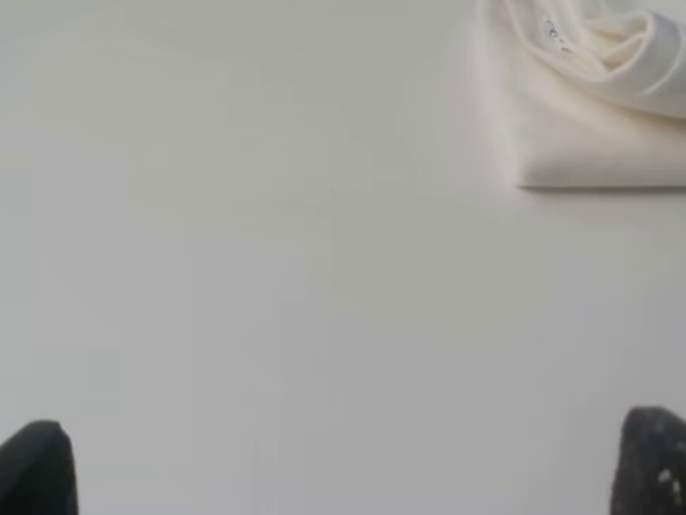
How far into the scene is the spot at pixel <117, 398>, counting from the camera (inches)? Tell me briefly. The spot at pixel <117, 398> lies at roughly 16.2 inches from the camera.
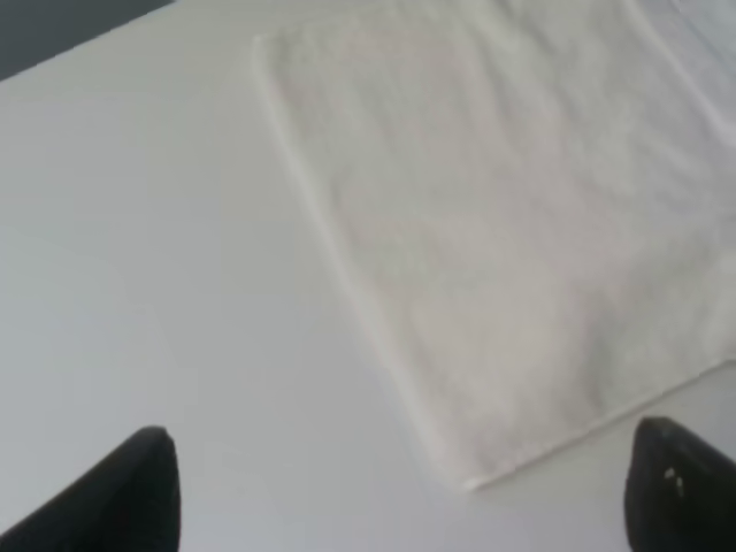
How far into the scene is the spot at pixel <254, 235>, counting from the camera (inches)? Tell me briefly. The spot at pixel <254, 235> lies at roughly 17.7 inches from the camera.
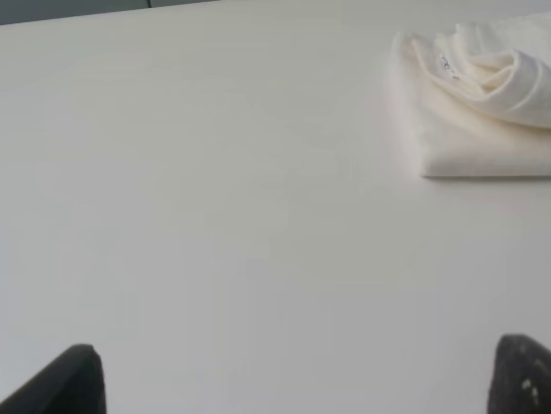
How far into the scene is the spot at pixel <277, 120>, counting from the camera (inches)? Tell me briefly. The spot at pixel <277, 120> lies at roughly 21.3 inches from the camera.
